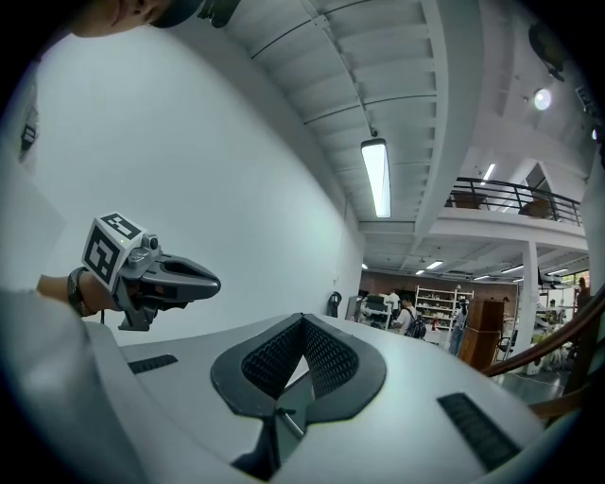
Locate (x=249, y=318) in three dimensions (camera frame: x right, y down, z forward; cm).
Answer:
(-32.8, 44.4, 75.7)

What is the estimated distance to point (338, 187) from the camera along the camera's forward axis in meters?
1.79

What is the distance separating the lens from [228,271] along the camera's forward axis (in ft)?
2.13

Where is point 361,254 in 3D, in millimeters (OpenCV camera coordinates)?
(1348, 269, 3220)

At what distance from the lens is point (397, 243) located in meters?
3.54

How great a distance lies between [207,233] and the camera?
556 mm

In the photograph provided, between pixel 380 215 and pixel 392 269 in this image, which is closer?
pixel 380 215

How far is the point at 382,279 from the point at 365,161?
211.14 inches

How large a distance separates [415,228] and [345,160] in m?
1.83

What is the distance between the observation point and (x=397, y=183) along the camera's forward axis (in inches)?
59.76

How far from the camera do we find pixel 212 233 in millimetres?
574

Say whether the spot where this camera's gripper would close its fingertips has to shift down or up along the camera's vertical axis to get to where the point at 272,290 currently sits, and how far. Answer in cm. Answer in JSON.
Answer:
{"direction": "down", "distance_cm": 26.4}

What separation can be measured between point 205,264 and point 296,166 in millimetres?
917

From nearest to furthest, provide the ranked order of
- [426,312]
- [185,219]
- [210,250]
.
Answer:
1. [185,219]
2. [210,250]
3. [426,312]

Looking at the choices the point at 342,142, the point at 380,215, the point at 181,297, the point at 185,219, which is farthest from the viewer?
the point at 380,215

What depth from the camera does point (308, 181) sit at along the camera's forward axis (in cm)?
118.7

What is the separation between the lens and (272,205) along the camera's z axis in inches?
34.10

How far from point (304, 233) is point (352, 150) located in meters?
0.99

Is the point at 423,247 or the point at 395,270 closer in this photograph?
the point at 423,247

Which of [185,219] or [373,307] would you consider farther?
[373,307]

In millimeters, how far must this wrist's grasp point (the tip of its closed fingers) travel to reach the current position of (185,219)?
616

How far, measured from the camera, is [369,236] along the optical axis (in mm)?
3585

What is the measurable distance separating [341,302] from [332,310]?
2.224 ft

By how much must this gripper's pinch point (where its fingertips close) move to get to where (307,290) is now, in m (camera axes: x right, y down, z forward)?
(0.037, 0.387, 1.178)

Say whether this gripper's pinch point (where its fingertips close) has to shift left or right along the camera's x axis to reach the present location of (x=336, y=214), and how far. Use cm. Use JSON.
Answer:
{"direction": "right", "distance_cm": 40.2}

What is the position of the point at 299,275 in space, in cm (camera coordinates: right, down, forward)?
(-4.3, 26.7, 115.9)

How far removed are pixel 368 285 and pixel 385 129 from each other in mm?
5535
